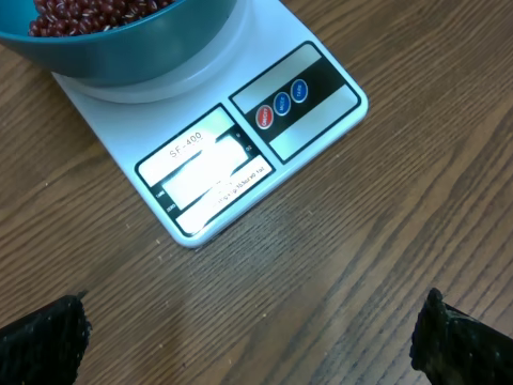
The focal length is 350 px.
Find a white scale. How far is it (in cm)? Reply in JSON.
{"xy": [211, 132], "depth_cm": 21.5}
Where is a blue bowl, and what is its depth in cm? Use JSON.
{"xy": [125, 55], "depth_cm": 15.8}
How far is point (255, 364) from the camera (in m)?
0.200
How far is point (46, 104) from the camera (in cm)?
24.6
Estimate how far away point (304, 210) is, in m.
0.222
